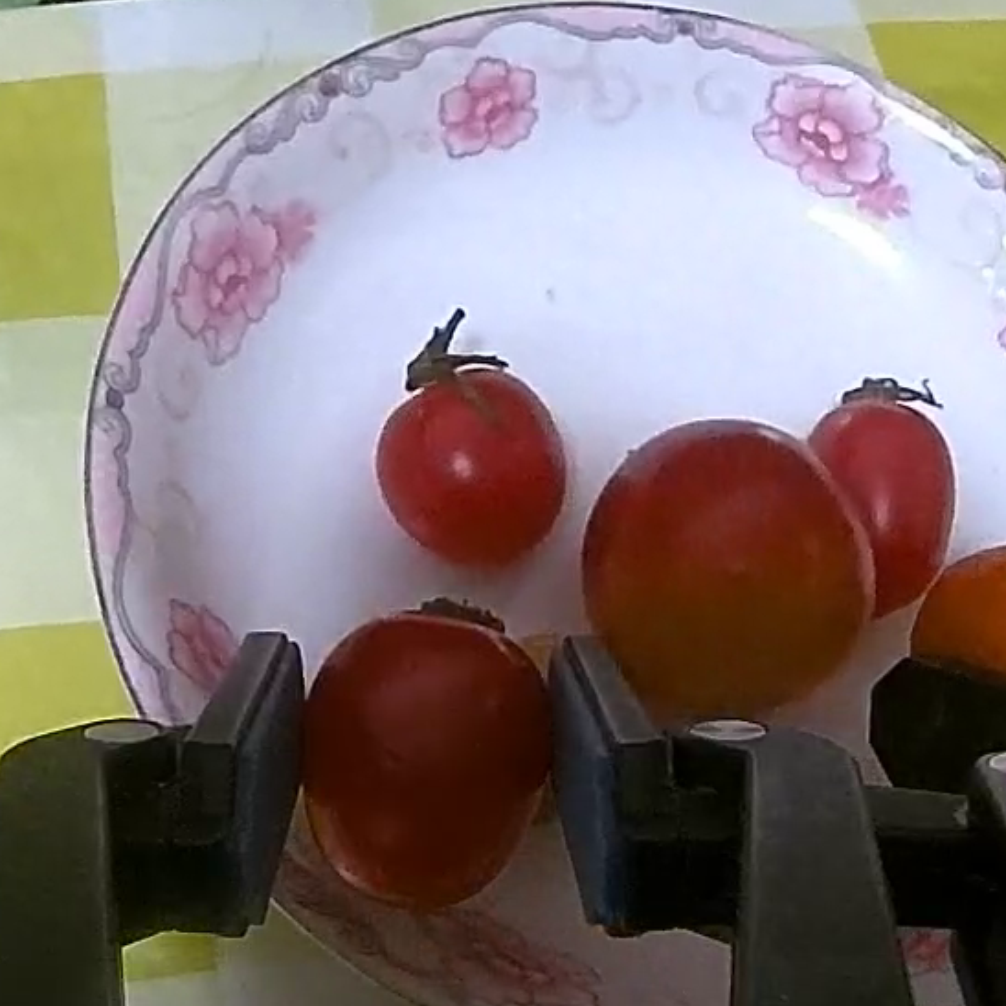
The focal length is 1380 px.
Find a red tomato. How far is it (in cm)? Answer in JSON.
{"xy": [722, 551], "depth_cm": 17.9}
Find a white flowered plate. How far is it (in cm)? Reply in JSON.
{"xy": [672, 212], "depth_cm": 24.9}
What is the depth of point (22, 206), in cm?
24.2
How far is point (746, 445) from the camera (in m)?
0.186
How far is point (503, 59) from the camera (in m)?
0.239
